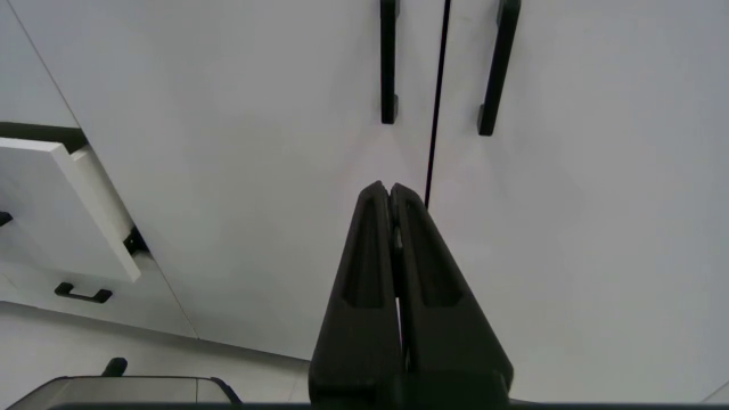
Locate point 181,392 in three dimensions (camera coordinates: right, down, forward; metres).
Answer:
(-0.236, 0.244, 0.484)

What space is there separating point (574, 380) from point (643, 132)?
402mm

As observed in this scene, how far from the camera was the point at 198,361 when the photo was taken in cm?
71.4

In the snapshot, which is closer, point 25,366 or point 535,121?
point 535,121

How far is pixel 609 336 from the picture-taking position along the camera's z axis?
0.465 m

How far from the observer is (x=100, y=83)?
37.5 cm

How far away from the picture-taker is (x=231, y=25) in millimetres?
310

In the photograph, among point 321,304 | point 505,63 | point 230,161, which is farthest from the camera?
point 321,304

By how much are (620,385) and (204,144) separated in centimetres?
63.8

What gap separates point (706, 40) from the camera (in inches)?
10.07

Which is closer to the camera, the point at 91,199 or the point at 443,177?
the point at 443,177

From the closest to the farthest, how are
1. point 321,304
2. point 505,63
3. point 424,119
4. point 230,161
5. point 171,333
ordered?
point 505,63
point 424,119
point 230,161
point 321,304
point 171,333

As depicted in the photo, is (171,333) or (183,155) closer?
(183,155)

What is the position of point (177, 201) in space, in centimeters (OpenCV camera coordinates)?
(-23.2, -0.6, 46.6)

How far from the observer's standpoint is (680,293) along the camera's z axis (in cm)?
40.1

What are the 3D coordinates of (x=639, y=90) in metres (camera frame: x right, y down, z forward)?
(0.214, -0.089, 0.283)

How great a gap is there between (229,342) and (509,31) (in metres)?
0.665

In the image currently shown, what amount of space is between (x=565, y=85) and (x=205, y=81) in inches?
12.38

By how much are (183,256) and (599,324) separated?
56.2 centimetres

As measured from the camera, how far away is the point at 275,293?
0.547m

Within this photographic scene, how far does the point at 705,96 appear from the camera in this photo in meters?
0.277

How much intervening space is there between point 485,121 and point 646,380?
0.469 meters

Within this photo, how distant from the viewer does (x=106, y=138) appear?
42.4 centimetres
